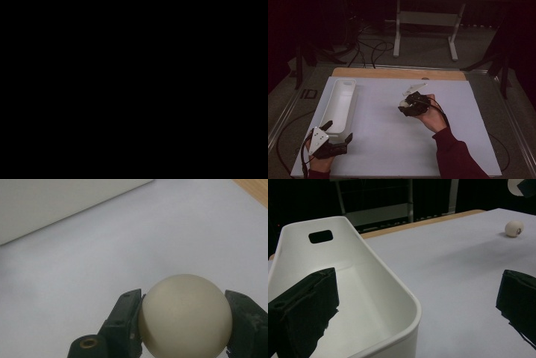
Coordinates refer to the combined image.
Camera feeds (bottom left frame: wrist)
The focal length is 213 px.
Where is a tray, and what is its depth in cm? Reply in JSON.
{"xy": [28, 208], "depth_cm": 24.8}
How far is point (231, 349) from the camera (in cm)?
8.9
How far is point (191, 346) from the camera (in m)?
0.081
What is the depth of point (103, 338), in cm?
7.1
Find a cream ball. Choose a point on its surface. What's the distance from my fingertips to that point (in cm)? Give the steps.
Where the fingertips would meet: at (178, 308), depth ≈ 11.2 cm
Cream ball: at (184, 321), depth ≈ 8.0 cm
Forward = object depth - fingertip depth = 8.0 - 11.2 = -3.2 cm
Right of the fingertips ≈ 0.0 cm
Down from the fingertips ≈ 0.3 cm
Total distance = √(forward² + right² + down²) = √((-3.2)² + 0.0² + 0.3²) = 3.2 cm
